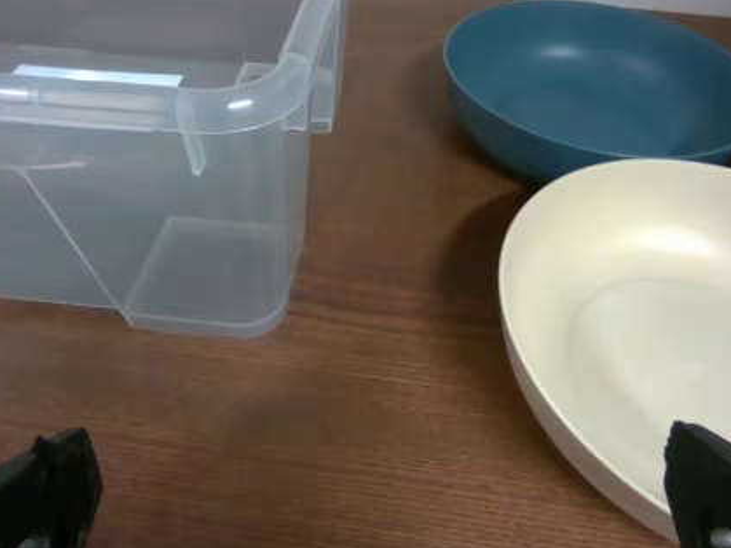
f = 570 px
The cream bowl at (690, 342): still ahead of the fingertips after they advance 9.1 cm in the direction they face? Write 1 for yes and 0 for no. 1
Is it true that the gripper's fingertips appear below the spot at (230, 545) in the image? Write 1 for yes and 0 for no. 0.
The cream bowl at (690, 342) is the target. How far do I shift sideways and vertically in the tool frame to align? Shift 0.156 m to the right and 0.083 m down.
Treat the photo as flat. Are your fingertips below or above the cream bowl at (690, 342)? The fingertips appear below the cream bowl at (690, 342) in the photo.
